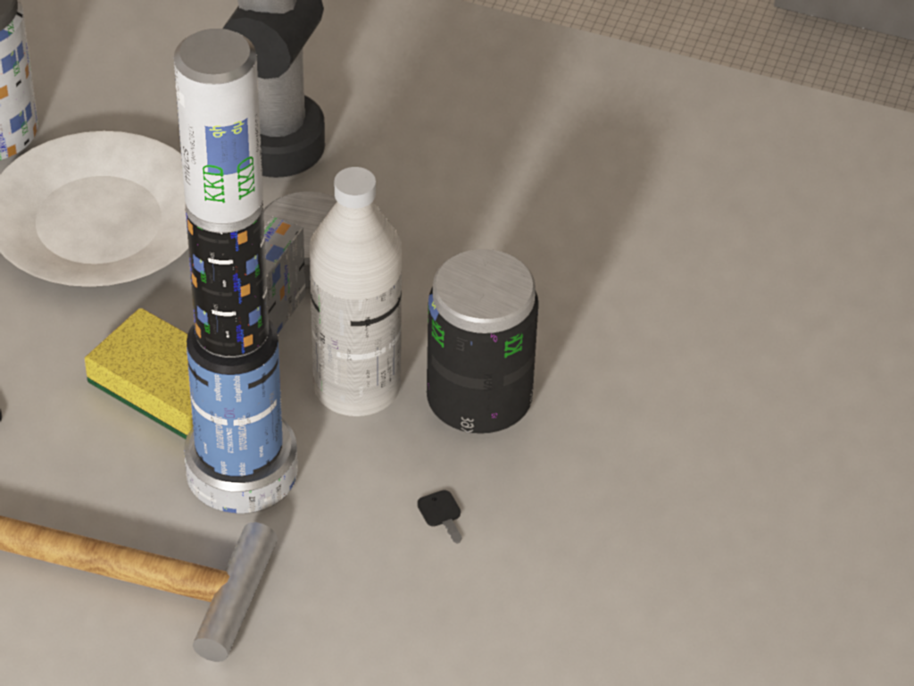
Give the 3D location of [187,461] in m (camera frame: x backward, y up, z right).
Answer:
(-1.919, -0.089, -0.202)

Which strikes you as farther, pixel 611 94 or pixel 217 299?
pixel 611 94

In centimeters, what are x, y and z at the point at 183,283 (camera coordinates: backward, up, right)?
(-208.9, 4.9, -22.4)

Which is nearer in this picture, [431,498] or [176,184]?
[431,498]

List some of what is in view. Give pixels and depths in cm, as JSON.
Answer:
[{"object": "can", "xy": [236, 406], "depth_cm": 184.3}, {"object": "jar", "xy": [481, 341], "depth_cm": 190.2}]

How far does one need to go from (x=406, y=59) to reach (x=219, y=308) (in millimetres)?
565

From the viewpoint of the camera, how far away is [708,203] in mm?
2166

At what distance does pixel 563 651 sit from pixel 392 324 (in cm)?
28.4

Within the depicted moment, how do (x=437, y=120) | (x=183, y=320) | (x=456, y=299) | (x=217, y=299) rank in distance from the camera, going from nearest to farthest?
(x=217, y=299), (x=456, y=299), (x=183, y=320), (x=437, y=120)

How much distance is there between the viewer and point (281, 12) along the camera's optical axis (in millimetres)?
2066

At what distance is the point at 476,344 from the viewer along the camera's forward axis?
1.904 metres

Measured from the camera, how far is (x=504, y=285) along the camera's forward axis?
1.915 metres

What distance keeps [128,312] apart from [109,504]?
0.654ft

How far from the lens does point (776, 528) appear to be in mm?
1929

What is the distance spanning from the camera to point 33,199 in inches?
84.29

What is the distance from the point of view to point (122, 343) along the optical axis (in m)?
2.003

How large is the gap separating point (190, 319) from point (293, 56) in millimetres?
229

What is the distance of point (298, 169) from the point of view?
2.170 m
